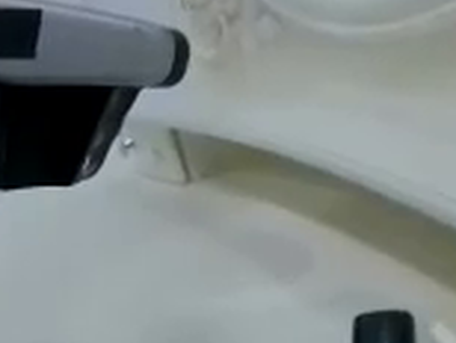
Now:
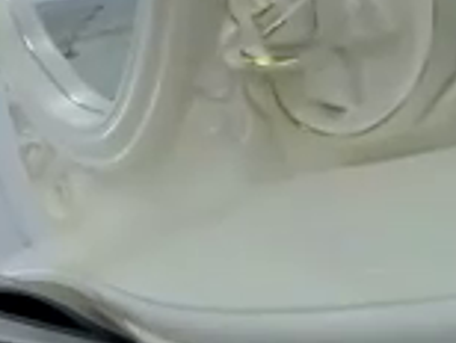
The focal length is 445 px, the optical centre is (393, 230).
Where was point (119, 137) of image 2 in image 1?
[376, 12]
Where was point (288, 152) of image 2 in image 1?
out of view
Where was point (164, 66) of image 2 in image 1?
out of view
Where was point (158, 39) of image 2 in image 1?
out of view
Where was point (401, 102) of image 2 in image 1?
out of view
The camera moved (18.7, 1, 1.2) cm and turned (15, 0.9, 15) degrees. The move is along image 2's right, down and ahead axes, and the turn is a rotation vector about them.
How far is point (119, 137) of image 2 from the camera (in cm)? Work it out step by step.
Same point in image 1: (376, 12)
Lens distortion: too large to triangulate
Estimated depth ≈ 34.2 cm
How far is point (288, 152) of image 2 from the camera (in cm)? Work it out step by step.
Same point in image 1: out of view, so can't triangulate
Estimated depth ≈ 26.8 cm
